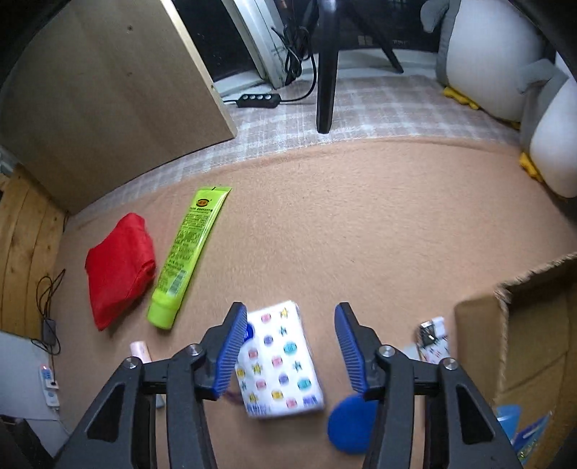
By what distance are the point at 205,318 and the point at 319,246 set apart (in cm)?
12.0

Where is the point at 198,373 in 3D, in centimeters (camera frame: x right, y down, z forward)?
(-3.3, 4.4, 6.6)

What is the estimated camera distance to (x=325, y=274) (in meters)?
0.169

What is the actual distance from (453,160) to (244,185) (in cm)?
21.9

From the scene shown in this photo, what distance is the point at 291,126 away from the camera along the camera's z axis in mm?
236

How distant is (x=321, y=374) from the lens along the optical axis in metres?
0.145

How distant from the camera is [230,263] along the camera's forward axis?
196 mm

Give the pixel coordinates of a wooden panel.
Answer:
[107,89]

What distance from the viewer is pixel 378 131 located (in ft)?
0.659

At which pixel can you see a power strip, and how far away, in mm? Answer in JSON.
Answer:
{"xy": [258, 99], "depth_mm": 261}

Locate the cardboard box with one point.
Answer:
(522, 342)

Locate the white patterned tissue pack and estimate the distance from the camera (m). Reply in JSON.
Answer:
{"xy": [281, 361], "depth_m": 0.129}

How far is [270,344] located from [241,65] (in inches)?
16.00

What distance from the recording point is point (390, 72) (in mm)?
232

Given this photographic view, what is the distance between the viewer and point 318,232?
0.596ft

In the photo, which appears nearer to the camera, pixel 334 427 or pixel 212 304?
pixel 334 427

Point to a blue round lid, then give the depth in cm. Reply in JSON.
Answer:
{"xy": [348, 428], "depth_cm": 11.5}

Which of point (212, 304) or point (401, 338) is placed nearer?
point (401, 338)

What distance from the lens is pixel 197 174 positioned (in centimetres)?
25.4

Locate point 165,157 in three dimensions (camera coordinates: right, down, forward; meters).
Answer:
(-0.188, -0.141, 0.279)

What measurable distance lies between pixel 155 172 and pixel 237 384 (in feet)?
1.044

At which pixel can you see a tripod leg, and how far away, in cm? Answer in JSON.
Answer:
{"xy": [326, 72], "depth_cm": 17.2}

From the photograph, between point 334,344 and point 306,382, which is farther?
point 334,344
